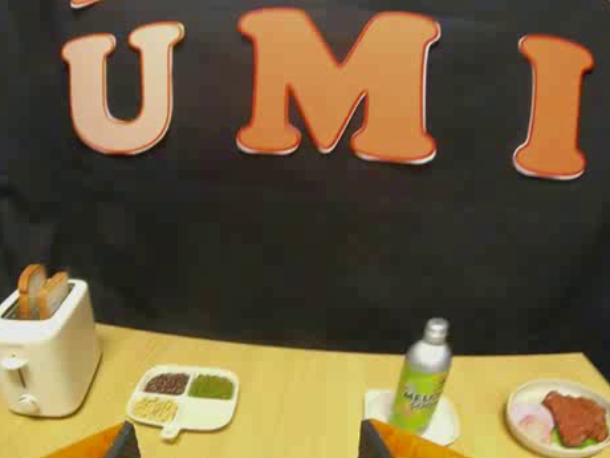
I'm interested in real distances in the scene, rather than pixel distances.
Between point (393, 408) and point (588, 133), the distance is 25.5 inches.
From the look of it, point (264, 193) is 31.7 inches from the camera.
Between point (36, 357) and point (352, 121), the one that comes first in depth is point (36, 357).
Going straight from point (332, 215) to point (36, 357) covers 22.1 inches.
